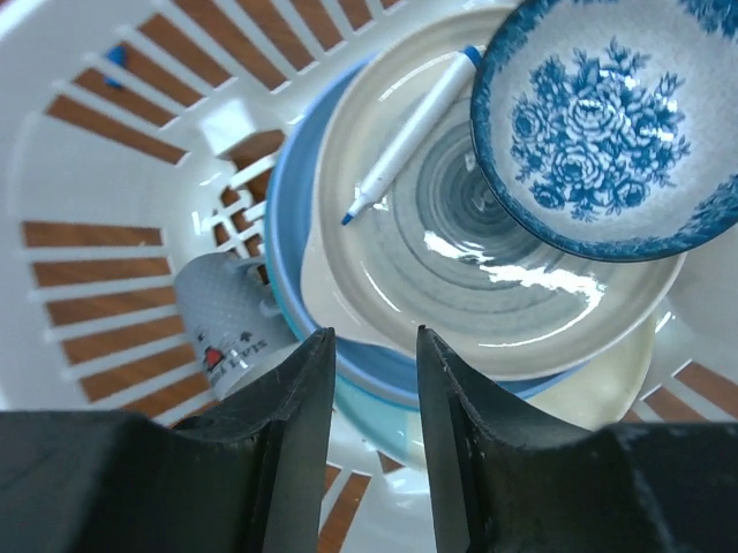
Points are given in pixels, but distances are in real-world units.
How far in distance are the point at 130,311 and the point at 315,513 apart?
0.743ft

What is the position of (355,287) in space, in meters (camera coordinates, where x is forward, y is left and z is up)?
(0.243, 0.012, -0.002)

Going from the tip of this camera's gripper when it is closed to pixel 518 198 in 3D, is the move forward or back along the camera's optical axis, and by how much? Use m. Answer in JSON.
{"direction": "forward", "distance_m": 0.054}

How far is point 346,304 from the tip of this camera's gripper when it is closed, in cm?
8.7

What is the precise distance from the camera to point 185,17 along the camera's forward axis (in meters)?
0.217

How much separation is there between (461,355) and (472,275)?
42 mm

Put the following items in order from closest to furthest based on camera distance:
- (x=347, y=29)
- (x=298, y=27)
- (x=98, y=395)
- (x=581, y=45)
(x=581, y=45)
(x=98, y=395)
(x=298, y=27)
(x=347, y=29)

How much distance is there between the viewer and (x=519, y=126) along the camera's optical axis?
0.715ft

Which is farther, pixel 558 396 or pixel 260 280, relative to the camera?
pixel 260 280

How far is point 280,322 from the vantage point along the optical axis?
0.926 ft

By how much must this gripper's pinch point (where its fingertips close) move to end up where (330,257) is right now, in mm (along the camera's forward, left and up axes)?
(89, 24, 31)

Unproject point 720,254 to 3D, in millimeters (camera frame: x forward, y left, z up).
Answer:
(204, -156, 13)

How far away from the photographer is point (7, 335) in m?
0.210

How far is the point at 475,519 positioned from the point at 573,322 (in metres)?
0.187

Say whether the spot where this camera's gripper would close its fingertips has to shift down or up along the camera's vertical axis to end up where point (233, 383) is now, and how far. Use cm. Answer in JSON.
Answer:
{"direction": "down", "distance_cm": 4.1}

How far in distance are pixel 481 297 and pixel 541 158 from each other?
0.248 feet

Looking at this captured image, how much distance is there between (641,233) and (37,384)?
28.2cm

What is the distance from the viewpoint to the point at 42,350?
0.220 m

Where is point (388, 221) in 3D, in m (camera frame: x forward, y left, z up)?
(0.246, -0.005, 0.033)

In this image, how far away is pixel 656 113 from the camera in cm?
20.9

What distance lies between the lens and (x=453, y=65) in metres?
0.235

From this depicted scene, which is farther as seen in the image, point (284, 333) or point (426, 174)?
point (284, 333)

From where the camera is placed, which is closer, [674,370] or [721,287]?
[721,287]

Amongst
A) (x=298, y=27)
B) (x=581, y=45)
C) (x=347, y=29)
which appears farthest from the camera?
(x=347, y=29)

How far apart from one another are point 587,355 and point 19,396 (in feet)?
0.865

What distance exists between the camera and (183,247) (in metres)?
0.332

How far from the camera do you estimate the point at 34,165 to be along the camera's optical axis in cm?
23.1
